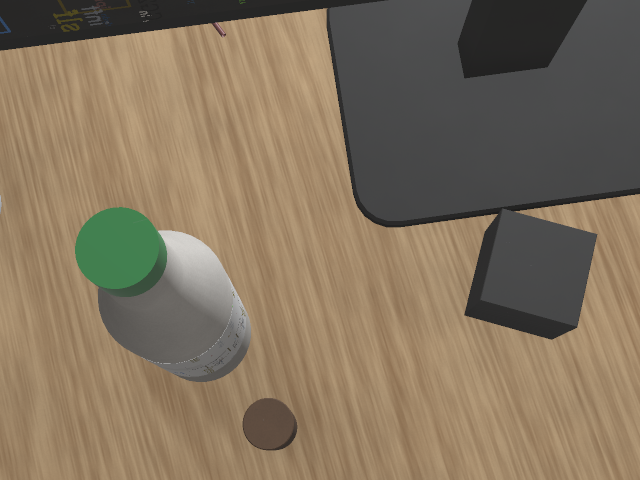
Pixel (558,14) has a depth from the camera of 0.49 m.
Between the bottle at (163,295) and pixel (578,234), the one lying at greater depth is pixel (578,234).
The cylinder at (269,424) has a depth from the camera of 0.45 m.
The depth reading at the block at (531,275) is 0.49 m.
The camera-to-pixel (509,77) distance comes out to 0.56 m.
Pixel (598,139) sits 0.55 m from the camera.
